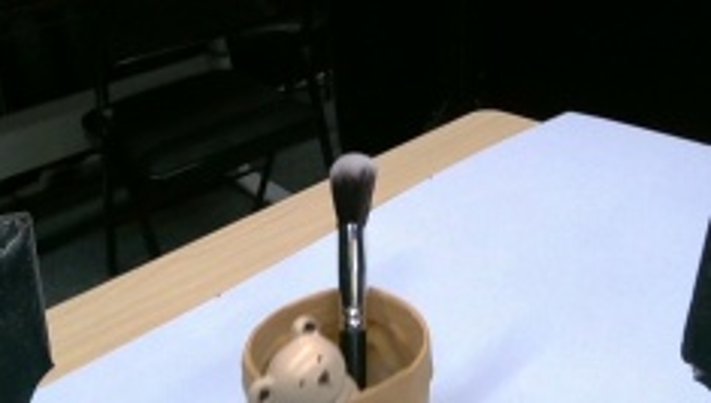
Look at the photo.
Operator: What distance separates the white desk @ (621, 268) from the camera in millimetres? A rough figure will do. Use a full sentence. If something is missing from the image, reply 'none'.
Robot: The distance between the lens and the white desk @ (621, 268) is 423 millimetres.
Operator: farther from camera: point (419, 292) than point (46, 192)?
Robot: No
